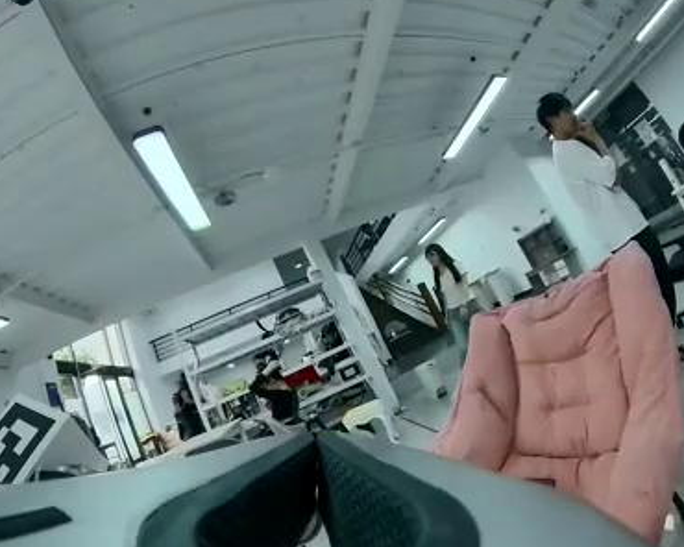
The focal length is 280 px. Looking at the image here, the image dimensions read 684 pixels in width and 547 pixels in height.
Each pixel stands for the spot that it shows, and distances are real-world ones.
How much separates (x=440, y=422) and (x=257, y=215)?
297.9 centimetres

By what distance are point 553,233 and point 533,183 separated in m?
0.860

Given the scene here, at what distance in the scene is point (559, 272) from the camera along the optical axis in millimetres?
3850

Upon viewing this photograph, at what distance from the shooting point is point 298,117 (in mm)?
2267

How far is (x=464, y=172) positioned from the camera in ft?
15.228

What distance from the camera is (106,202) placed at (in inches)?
74.09

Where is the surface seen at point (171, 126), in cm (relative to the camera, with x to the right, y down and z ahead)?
(-120.4, -108.7, 170.9)

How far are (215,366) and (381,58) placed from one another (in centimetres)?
349.0

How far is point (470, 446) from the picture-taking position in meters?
0.641

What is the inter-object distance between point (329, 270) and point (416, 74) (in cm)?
246.4

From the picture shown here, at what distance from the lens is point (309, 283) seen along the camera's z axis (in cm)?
335.5

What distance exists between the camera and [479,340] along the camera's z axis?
2.969 feet

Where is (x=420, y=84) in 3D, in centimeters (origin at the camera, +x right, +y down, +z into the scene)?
(78.9, -187.2, 249.2)

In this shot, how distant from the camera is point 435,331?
5.311m

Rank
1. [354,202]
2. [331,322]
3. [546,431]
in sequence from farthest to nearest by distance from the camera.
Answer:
[354,202]
[331,322]
[546,431]

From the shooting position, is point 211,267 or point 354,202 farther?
point 354,202

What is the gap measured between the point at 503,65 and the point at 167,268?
4.653m

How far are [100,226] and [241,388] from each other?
86.74 inches

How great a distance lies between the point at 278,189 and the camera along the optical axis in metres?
3.048

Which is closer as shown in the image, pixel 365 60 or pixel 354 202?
pixel 365 60

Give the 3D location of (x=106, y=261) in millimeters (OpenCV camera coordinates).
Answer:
(-2514, -179, 2439)

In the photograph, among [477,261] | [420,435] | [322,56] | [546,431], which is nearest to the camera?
[546,431]

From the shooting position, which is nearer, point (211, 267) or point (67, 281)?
point (67, 281)
